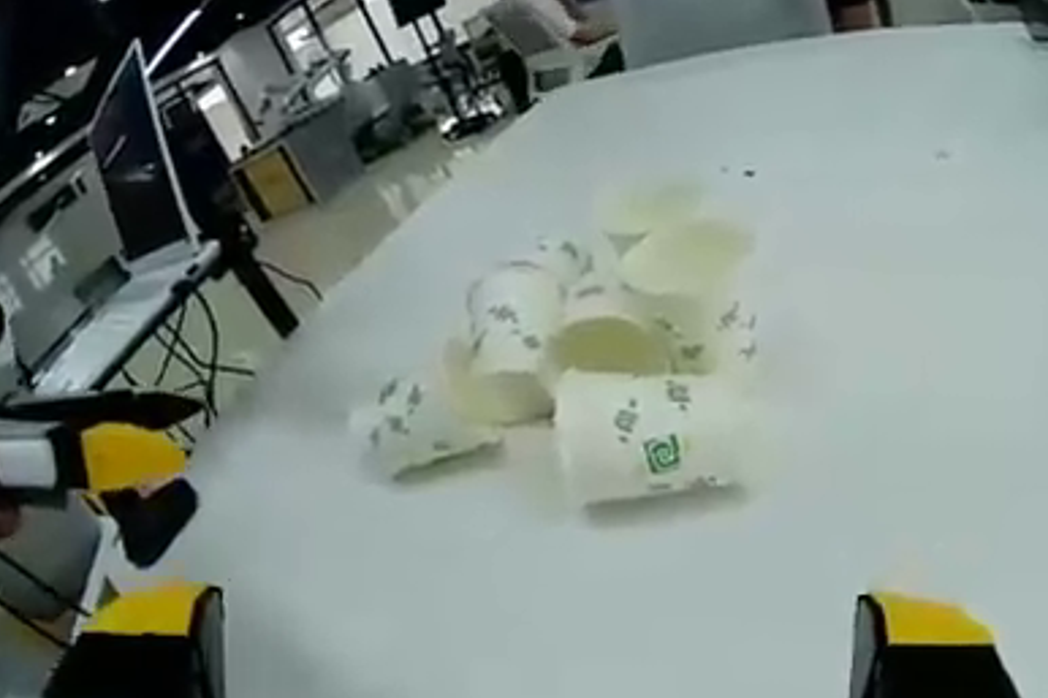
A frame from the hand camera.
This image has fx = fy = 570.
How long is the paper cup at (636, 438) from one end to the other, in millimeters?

about 88 mm

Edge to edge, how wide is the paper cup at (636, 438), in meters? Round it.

about 0.06 m

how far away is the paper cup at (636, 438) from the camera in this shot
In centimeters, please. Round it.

about 25 cm

